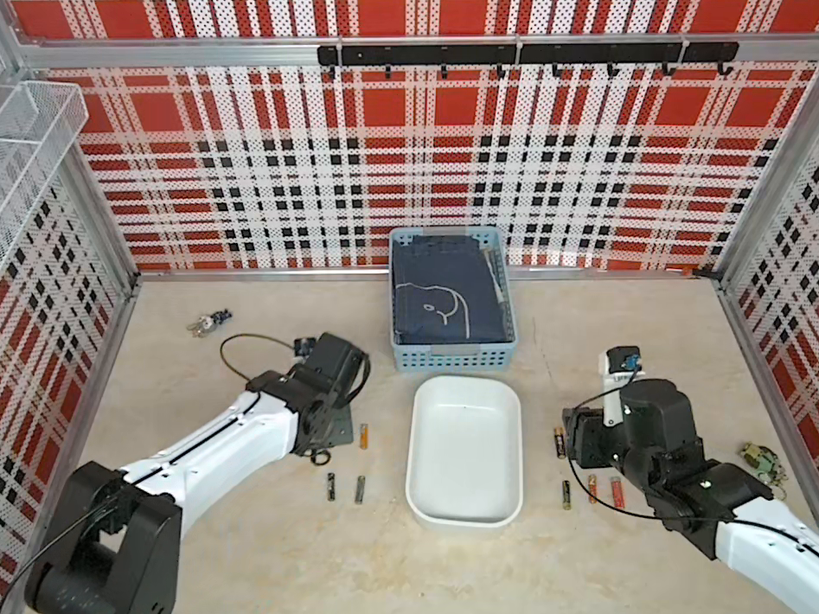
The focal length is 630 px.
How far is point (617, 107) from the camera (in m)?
1.019
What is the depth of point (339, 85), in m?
0.984
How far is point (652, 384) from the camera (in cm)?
66.6
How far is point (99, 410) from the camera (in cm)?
104.7
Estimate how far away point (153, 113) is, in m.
1.013
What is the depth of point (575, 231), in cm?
124.1
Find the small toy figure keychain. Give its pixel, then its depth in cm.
(199, 327), 113.0 cm
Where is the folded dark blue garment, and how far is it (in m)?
(447, 288), 1.097 m
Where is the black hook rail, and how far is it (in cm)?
(671, 51), 90.1 cm
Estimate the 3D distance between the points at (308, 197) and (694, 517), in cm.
84.2
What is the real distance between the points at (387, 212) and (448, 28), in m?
0.369
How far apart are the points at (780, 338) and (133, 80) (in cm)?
116.2
